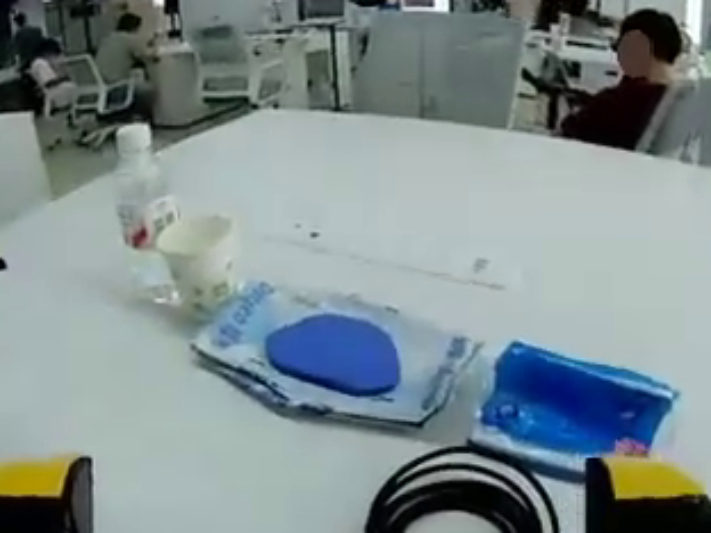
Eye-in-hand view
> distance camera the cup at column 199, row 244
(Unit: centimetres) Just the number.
42.6
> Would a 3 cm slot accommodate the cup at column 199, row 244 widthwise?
No.
